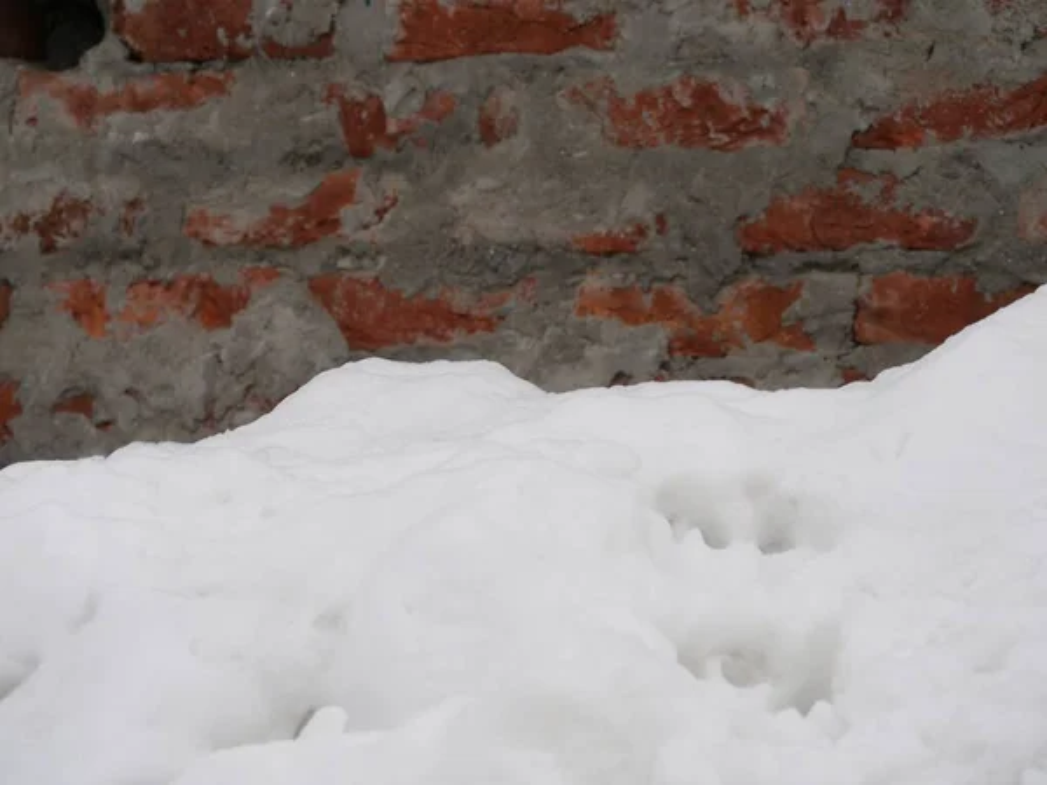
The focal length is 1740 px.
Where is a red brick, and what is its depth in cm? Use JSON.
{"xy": [698, 327], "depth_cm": 175.8}
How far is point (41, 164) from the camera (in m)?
1.805
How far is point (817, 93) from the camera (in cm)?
172.3
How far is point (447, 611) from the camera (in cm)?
114.5
